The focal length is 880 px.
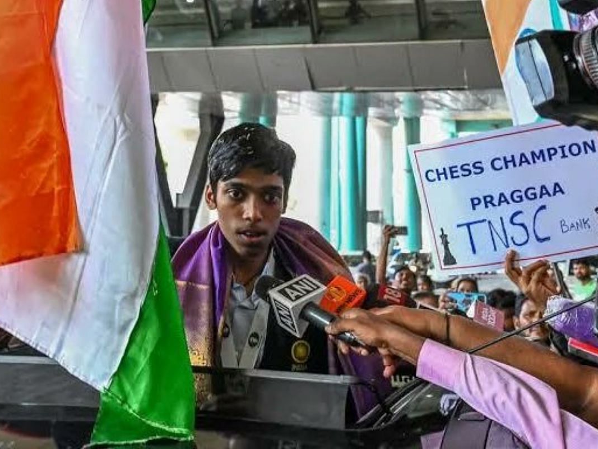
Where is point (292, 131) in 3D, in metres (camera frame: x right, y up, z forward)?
(-0.12, 1.70, 16.25)

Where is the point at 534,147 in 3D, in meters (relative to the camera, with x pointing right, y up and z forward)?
(0.68, 0.22, 2.55)

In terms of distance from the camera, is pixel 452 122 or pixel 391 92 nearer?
pixel 391 92

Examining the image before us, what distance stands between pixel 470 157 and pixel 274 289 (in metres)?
1.03

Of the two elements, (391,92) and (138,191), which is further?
(391,92)

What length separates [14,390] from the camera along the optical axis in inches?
80.2

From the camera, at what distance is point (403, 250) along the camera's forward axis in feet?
47.3

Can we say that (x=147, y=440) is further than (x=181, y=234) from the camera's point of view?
No

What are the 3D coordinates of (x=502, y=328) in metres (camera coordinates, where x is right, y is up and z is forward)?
(0.59, -0.30, 2.56)

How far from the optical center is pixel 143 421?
5.93 feet

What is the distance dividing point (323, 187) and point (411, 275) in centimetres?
1076

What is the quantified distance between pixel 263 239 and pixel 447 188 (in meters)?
0.66

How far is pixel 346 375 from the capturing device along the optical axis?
202 centimetres

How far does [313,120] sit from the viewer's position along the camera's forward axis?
53.5 feet

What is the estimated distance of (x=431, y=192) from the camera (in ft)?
8.72

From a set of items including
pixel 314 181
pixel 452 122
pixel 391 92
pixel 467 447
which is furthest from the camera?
pixel 314 181

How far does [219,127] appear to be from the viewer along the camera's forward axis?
11.1 meters

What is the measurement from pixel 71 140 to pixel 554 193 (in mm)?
1362

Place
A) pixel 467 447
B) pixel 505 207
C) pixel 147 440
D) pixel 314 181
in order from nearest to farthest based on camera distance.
pixel 467 447
pixel 147 440
pixel 505 207
pixel 314 181

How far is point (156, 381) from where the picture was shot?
1830 mm

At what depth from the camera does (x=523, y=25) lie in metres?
2.56

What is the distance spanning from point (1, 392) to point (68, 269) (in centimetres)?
36

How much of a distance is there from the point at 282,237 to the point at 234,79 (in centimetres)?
706
